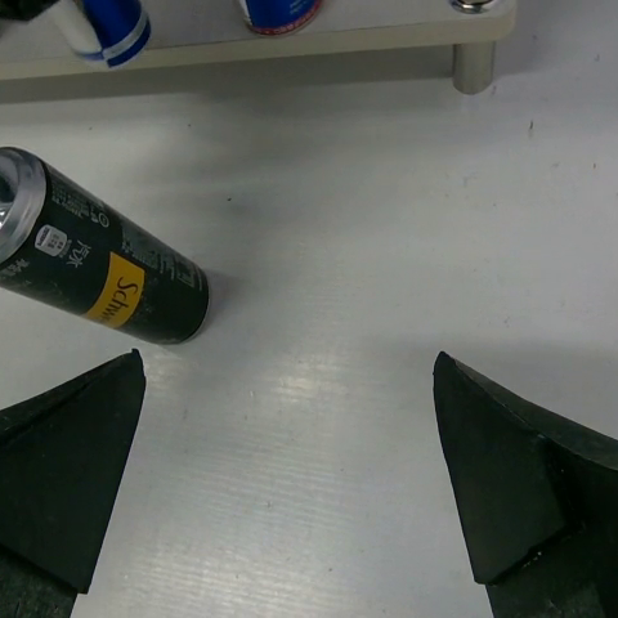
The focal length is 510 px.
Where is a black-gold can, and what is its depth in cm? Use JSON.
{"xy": [17, 225], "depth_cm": 19.0}
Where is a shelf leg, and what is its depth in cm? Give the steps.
Location: (471, 57)
Endpoints: (453, 67), (493, 67)
Span in the image = 493 - 453 = 40 px
Physical span: about 2.3 cm
Depth = focal length * physical span / span in the image = 510 * 2.3 / 40 = 29.3 cm
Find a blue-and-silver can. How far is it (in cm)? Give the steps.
Location: (106, 32)
Endpoints: (62, 34), (149, 34)
Span in the image = 149 - 62 = 87 px
Physical span: about 4.6 cm
Depth = focal length * physical span / span in the image = 510 * 4.6 / 87 = 27.0 cm
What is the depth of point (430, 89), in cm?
32.7
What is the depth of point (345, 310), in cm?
29.6
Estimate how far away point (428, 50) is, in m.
0.34
